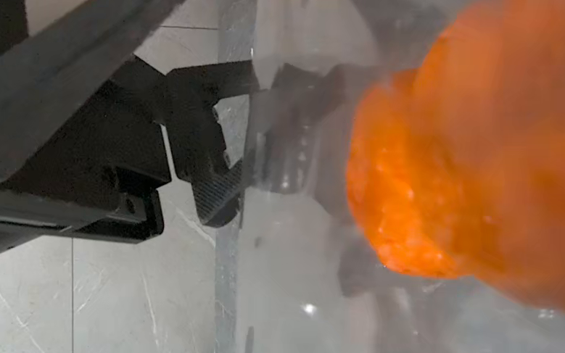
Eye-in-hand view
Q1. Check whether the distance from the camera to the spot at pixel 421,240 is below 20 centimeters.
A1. yes

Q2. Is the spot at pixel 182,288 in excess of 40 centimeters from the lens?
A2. yes

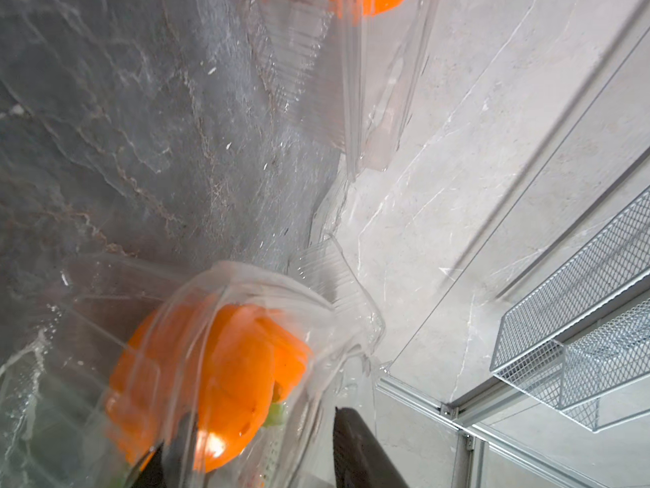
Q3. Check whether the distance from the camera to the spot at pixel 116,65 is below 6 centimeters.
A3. no

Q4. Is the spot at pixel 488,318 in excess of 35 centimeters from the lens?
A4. yes

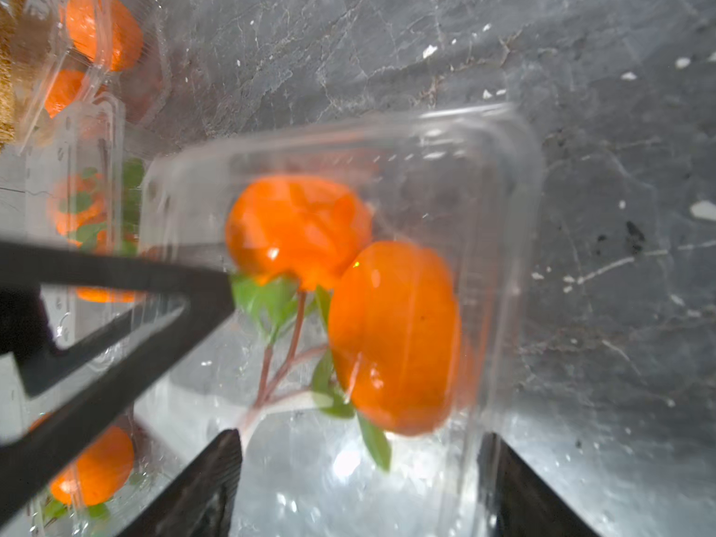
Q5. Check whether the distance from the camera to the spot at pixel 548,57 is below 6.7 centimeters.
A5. no

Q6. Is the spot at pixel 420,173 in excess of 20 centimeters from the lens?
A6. no

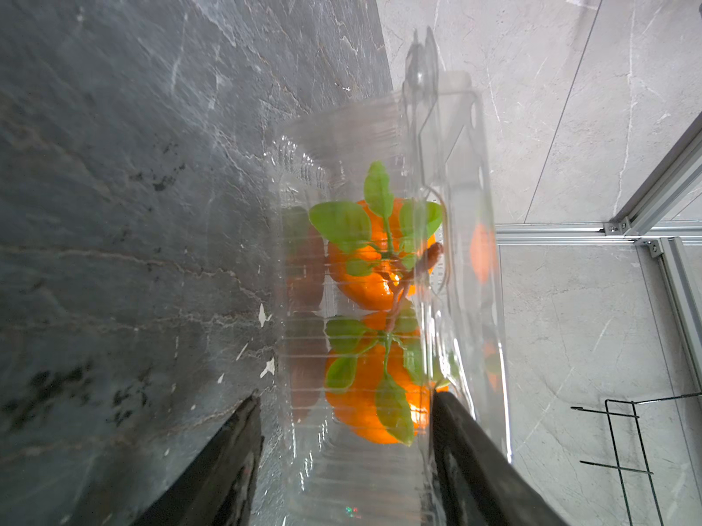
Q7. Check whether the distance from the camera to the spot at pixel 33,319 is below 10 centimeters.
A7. yes

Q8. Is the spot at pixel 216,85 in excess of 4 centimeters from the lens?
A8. yes

